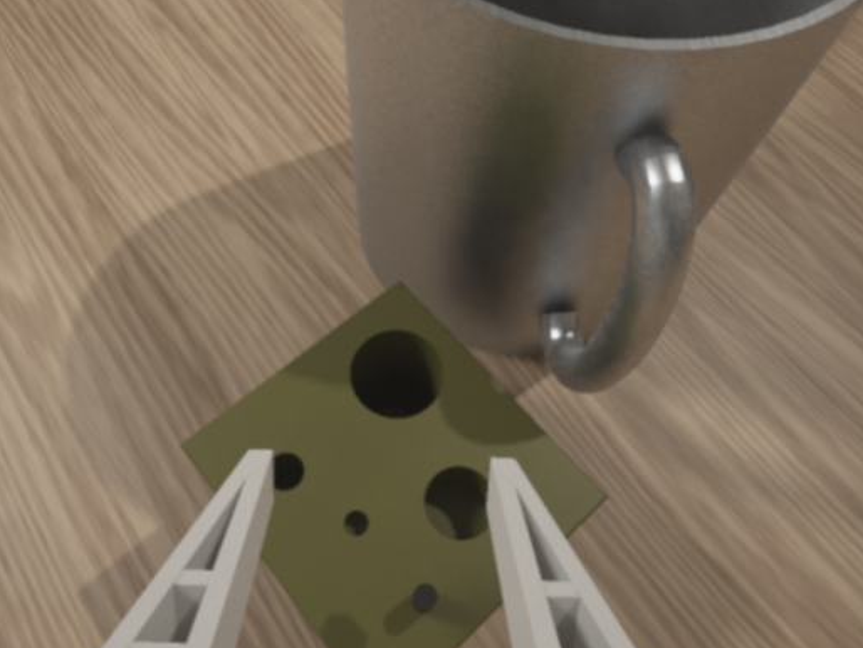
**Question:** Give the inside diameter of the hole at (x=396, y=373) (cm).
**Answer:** 2

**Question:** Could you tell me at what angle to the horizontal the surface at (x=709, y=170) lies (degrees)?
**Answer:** 89

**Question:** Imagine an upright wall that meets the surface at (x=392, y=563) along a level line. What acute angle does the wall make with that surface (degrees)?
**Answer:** 90

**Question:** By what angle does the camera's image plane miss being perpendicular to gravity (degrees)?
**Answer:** 25

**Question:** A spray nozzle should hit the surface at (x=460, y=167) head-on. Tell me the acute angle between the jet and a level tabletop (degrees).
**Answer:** 1

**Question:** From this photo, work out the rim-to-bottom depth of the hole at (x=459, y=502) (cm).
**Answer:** 1

